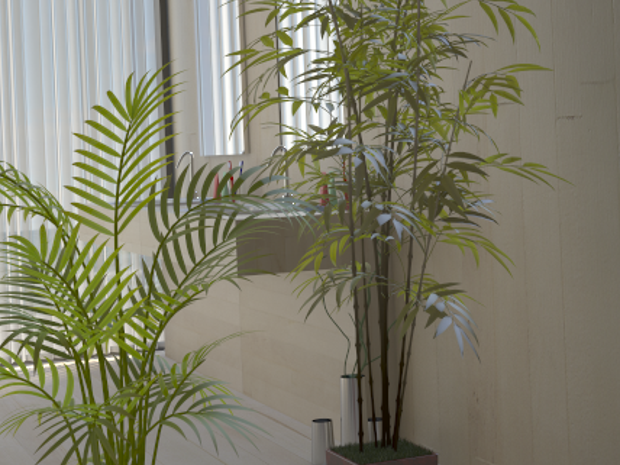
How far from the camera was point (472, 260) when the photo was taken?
3680mm

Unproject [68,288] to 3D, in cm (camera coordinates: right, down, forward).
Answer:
(-47, 11, 257)

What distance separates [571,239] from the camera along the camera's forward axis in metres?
3.19

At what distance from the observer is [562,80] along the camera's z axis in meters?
3.18

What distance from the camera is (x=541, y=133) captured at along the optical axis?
10.8 feet

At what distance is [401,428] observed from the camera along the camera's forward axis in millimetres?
4204

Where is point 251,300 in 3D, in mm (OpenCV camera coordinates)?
(-230, 267, 5133)

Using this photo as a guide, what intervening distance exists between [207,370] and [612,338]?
2956 mm

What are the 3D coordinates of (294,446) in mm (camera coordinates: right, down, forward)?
(-47, 708, 4309)

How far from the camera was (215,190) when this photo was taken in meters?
5.44

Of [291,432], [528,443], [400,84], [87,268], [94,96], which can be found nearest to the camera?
[87,268]

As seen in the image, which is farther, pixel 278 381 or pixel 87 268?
pixel 278 381

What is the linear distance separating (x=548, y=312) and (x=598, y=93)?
614 millimetres

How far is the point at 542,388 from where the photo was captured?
3.37 m

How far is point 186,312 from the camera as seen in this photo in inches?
237

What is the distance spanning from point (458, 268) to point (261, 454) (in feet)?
3.18

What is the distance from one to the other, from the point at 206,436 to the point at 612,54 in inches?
86.8

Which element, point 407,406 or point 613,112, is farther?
point 407,406

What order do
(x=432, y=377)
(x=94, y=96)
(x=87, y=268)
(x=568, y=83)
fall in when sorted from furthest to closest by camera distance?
(x=94, y=96) > (x=432, y=377) > (x=568, y=83) > (x=87, y=268)

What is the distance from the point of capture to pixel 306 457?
416 cm

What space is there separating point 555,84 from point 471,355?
35.8 inches

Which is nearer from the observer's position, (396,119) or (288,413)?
(396,119)

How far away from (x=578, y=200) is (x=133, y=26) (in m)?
3.73
